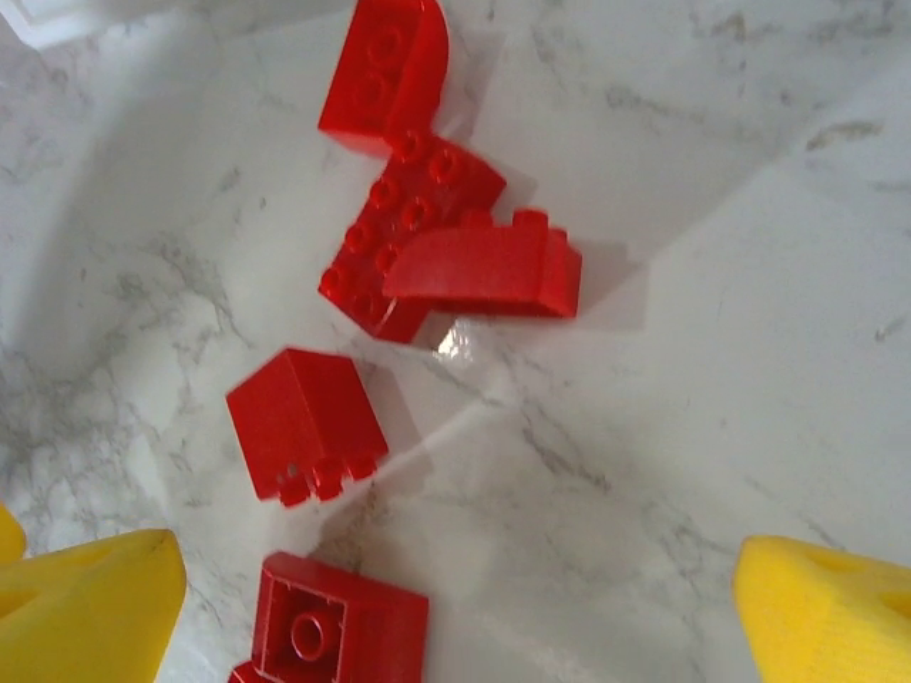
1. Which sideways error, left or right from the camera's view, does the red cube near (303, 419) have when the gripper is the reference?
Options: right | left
left
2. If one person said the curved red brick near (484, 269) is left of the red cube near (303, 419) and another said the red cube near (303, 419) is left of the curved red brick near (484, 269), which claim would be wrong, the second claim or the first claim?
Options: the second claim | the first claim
the first claim
